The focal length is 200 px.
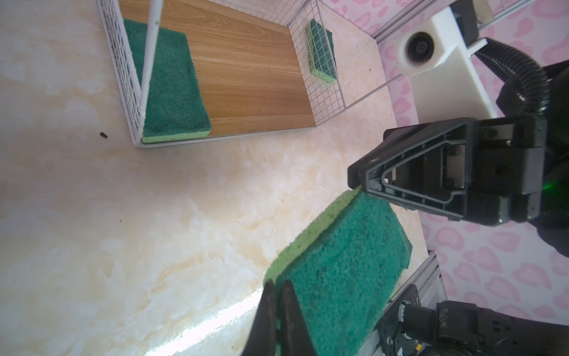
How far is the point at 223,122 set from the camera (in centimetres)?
27.0

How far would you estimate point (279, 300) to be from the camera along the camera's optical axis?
8.0 centimetres

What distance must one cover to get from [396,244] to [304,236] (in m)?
0.079

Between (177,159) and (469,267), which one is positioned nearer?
(177,159)

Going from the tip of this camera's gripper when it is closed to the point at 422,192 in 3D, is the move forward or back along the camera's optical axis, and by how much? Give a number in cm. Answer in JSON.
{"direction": "forward", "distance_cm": 5.9}

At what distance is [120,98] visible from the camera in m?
0.214

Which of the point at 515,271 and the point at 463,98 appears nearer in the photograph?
the point at 463,98

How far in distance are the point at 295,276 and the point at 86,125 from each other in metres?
0.237

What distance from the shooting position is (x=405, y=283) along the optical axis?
50.9 cm

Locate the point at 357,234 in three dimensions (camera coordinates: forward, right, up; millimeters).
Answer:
(124, 49, -34)

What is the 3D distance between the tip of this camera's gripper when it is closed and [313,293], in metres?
0.017

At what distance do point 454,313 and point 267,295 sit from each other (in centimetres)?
48.5

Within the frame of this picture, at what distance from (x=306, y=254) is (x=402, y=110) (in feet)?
2.508

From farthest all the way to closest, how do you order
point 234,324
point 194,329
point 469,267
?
1. point 469,267
2. point 234,324
3. point 194,329

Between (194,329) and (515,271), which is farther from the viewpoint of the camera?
(515,271)

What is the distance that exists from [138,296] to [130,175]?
113 mm

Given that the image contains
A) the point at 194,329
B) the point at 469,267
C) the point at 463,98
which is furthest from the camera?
the point at 469,267

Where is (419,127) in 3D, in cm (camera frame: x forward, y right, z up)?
(15.3, 10.8, 3.6)

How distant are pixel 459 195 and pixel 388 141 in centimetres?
5.9

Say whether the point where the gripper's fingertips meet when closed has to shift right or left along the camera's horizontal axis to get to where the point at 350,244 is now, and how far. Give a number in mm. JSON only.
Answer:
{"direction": "right", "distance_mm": 42}

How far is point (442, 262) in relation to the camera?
65.8cm

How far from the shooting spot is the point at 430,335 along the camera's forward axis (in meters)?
0.387

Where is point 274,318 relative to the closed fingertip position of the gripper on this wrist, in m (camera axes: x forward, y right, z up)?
(-0.025, -0.002, 0.004)

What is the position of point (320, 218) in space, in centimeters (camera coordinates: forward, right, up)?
(12.5, 2.6, -2.4)

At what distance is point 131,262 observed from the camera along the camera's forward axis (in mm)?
195

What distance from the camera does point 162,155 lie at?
228mm

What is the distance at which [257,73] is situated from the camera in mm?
319
